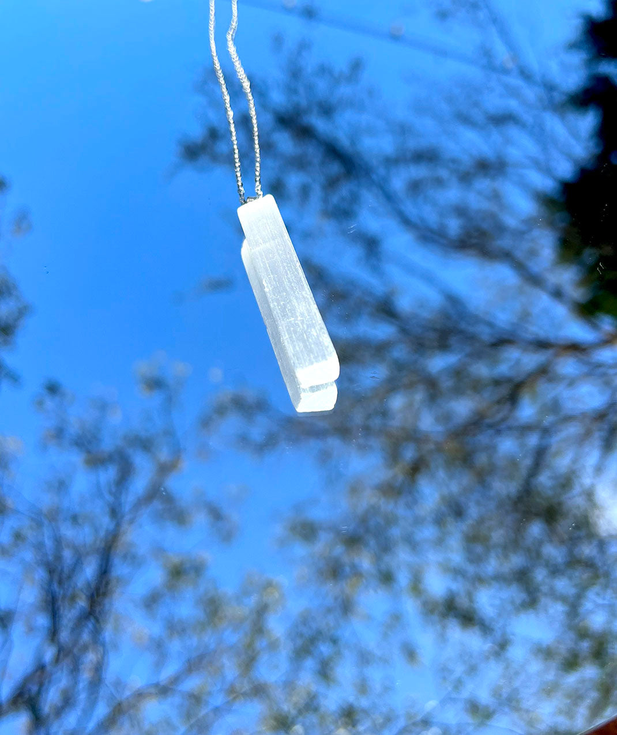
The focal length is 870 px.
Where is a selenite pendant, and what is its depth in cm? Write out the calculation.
Pixel: (288, 307)
Endpoints: (254, 200), (323, 410)
Apparent span = √((323 − 254)² + (410 − 200)²) = 221 px
Real span ≈ 4.1 cm
Depth = focal length × real span ÷ apparent span = 870 × 4.1 ÷ 221 = 16.1 cm
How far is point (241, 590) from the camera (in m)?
0.164
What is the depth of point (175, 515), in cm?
16.6
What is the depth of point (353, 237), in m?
0.180
